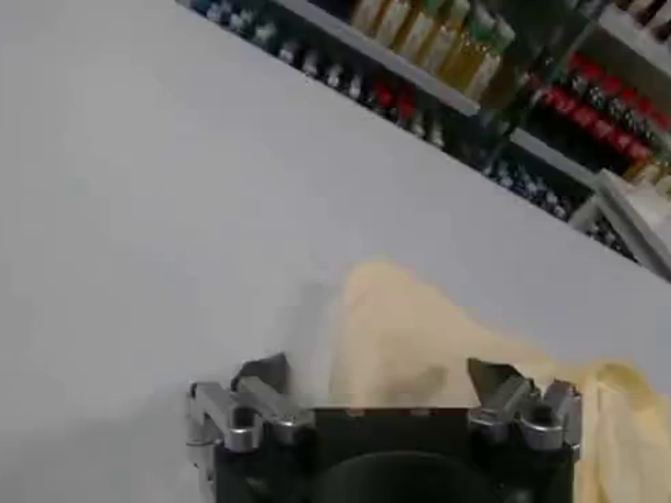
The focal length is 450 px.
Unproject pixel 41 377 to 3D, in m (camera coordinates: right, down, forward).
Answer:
(-0.109, 0.047, 0.169)

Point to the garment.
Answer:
(418, 342)

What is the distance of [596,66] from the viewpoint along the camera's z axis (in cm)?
126.9

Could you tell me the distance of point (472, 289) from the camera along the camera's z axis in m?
0.369

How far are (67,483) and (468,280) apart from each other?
308 millimetres

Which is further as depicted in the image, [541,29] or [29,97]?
[541,29]

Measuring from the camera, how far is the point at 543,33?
112.3 cm

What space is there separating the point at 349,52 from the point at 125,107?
1234mm

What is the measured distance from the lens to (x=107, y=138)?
28.7cm

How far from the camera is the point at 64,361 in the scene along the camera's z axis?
0.178 m

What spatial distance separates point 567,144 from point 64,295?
1.461 metres

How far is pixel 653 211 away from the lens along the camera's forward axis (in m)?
1.073

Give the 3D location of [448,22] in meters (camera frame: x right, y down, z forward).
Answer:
(0.302, -0.609, 1.191)

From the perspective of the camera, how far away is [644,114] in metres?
1.290

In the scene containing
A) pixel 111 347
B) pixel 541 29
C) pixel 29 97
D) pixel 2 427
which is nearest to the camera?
pixel 2 427

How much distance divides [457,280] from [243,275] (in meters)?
0.188

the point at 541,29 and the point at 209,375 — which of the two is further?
the point at 541,29

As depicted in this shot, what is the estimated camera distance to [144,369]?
0.190 metres
